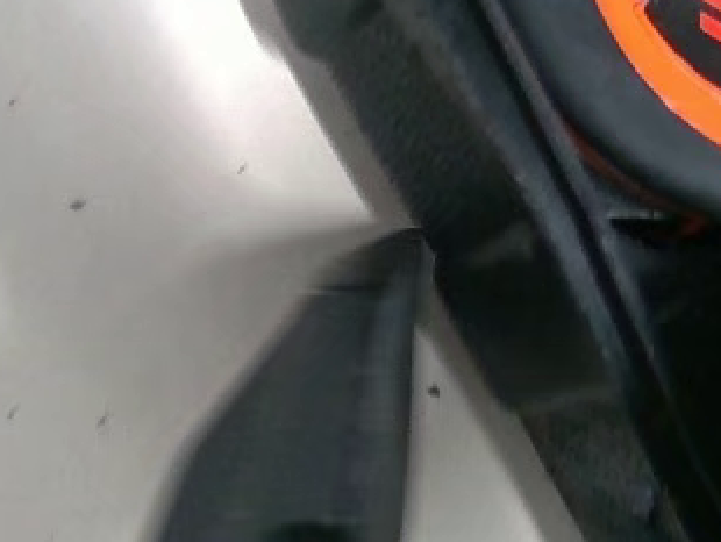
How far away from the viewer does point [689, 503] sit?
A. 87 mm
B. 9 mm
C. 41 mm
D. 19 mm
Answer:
A.
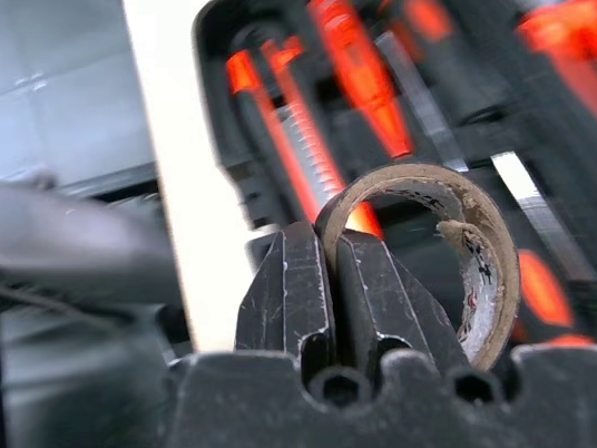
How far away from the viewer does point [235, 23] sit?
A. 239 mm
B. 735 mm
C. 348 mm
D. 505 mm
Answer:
A.
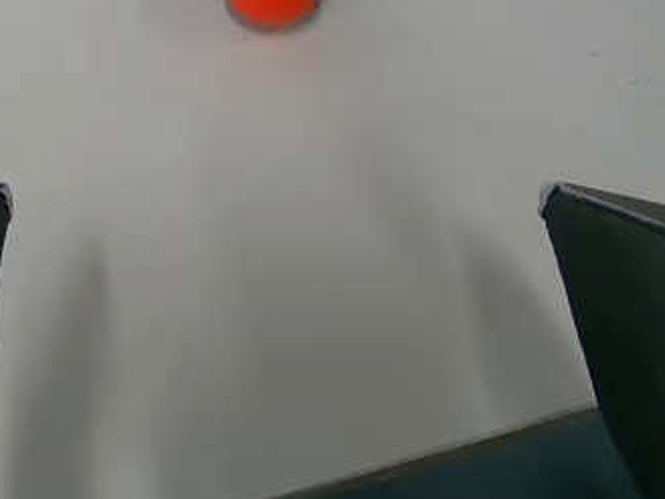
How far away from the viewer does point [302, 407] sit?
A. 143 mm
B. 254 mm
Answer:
A.
